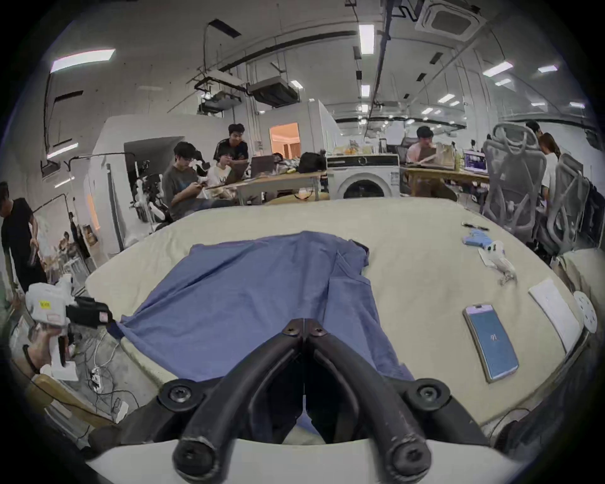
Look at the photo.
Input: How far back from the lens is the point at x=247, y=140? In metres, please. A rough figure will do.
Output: ~5.35 metres
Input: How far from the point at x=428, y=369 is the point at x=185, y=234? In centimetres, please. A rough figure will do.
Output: ~101 centimetres
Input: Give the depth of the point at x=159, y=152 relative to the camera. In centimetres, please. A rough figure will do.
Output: ~378 centimetres
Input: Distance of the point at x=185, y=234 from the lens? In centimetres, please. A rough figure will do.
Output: ~79 centimetres
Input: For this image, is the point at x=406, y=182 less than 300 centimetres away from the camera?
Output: Yes
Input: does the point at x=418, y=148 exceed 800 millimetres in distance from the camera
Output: Yes
